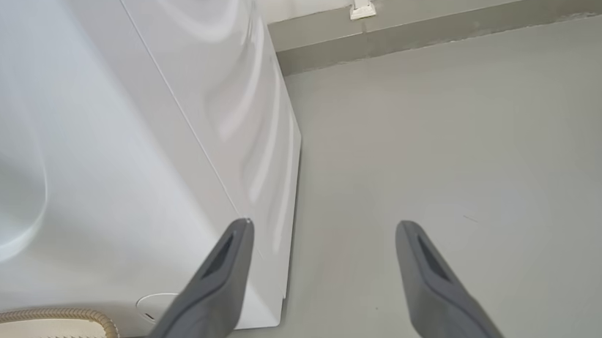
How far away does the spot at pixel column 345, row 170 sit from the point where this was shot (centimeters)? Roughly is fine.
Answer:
67cm.
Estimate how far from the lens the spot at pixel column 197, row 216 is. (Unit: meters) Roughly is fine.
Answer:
0.32m.
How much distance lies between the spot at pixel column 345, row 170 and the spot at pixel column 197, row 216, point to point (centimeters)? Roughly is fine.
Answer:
40cm.
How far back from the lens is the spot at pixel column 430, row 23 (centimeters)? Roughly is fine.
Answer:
91cm.
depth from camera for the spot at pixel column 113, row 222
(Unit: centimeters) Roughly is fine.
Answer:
33cm.
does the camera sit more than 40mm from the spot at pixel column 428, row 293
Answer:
Yep.
